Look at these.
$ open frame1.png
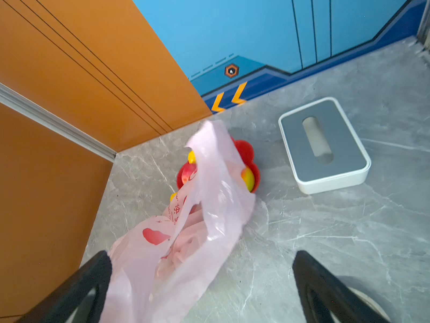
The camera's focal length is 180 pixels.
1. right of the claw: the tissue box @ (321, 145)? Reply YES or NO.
YES.
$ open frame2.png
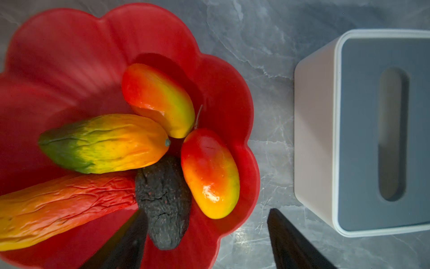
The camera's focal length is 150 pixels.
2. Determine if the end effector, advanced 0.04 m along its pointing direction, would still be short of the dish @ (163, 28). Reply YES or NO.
YES.
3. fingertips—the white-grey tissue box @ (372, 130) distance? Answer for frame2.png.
Around 0.167 m.
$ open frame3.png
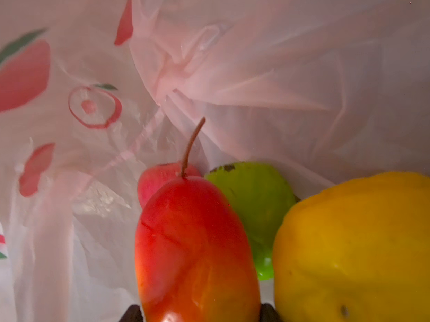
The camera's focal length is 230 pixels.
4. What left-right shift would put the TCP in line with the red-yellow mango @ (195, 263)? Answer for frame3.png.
Left: 0.002 m.
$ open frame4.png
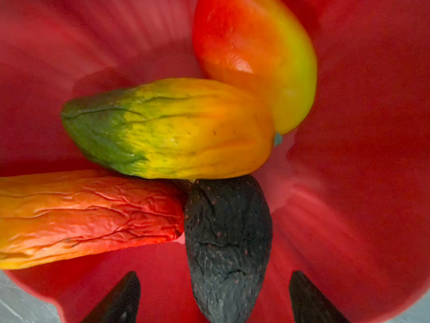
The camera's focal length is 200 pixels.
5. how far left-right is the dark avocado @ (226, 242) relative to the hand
Right: 0.006 m.
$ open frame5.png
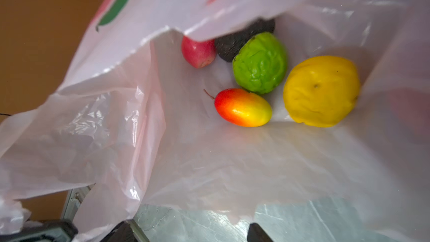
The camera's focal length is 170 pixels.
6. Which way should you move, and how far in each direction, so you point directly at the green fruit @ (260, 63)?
Right: 0.088 m and up: 0.069 m.
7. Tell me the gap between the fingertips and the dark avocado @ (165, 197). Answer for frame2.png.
Around 0.058 m.
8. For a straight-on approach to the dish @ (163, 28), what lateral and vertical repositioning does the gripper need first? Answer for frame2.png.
Left: 0.039 m and up: 0.103 m.
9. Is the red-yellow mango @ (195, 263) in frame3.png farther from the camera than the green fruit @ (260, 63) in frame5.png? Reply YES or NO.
NO.
